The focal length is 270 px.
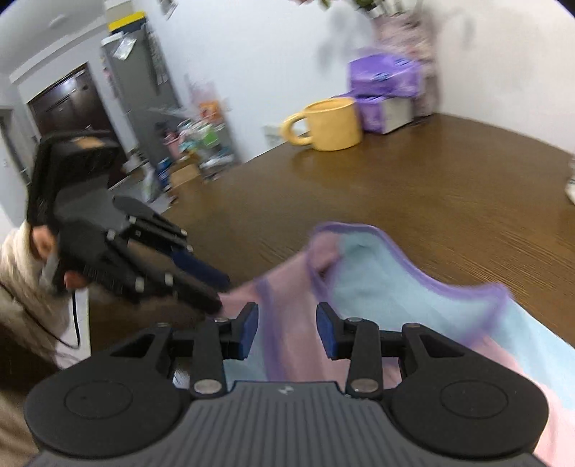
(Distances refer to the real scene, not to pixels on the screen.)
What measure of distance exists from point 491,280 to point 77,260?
0.336 meters

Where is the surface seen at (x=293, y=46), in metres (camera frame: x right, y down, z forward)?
(0.021, -0.712, 0.784)

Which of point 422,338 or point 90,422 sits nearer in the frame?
point 90,422

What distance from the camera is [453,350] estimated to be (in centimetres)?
6.6

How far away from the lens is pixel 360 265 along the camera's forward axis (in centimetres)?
24.0

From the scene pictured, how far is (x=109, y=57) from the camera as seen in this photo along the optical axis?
166.1cm

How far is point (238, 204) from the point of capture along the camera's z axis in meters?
0.390

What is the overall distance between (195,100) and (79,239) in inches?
84.32

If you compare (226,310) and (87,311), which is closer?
(226,310)

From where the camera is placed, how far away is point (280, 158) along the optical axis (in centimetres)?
48.1

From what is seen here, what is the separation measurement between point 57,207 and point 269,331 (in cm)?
20.4

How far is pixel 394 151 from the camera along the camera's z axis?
401mm

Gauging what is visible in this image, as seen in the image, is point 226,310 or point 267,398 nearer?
point 267,398

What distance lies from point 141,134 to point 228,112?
131.0 cm

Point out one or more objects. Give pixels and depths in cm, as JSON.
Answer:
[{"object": "vest", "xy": [377, 280], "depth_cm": 22.4}]

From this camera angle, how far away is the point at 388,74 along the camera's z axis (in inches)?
14.91

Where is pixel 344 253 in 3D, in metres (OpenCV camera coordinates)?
(0.055, 0.010, 0.253)

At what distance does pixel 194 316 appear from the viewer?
0.248 meters
